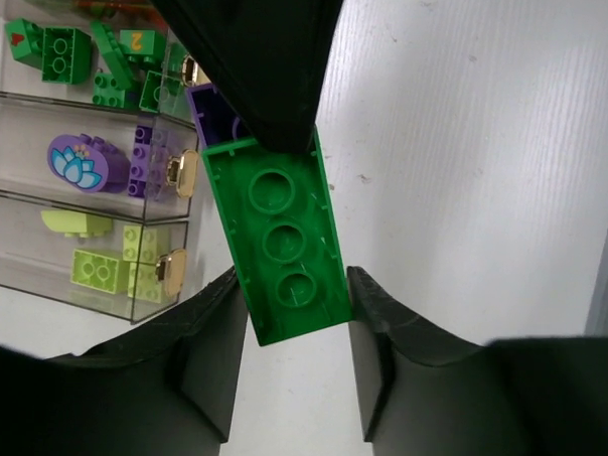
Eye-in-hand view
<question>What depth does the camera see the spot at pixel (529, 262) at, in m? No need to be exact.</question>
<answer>Around 0.29 m</answer>
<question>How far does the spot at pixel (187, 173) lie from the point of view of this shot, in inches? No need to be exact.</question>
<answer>Around 12 in</answer>
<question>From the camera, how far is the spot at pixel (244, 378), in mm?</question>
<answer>Around 353 mm</answer>
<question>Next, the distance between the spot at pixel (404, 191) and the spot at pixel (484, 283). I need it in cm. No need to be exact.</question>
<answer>Around 9 cm</answer>
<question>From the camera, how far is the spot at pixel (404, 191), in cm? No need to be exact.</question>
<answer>Around 31 cm</answer>
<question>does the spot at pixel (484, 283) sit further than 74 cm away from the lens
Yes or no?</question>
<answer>No</answer>
